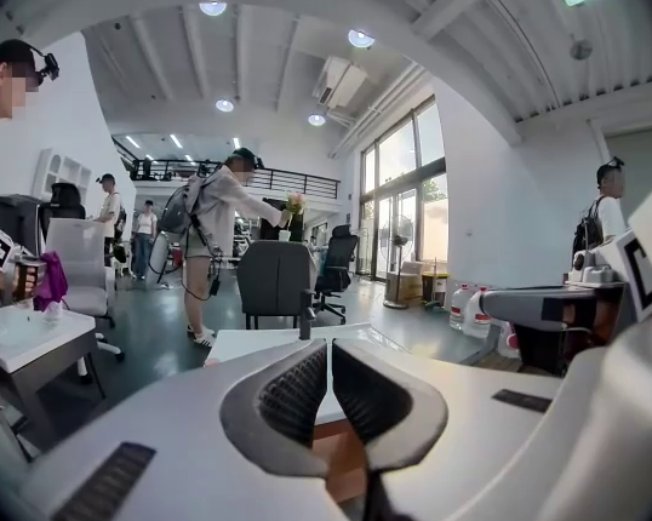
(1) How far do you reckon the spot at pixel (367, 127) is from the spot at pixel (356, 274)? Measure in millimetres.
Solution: 4552mm
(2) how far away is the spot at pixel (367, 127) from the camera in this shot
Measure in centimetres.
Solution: 470.4cm
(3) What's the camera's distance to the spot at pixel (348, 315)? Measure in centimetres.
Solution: 227.2cm
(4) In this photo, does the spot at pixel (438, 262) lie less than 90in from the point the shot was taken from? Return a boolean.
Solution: False
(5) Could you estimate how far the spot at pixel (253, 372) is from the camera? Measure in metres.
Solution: 0.073m
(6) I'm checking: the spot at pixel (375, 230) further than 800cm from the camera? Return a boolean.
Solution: False
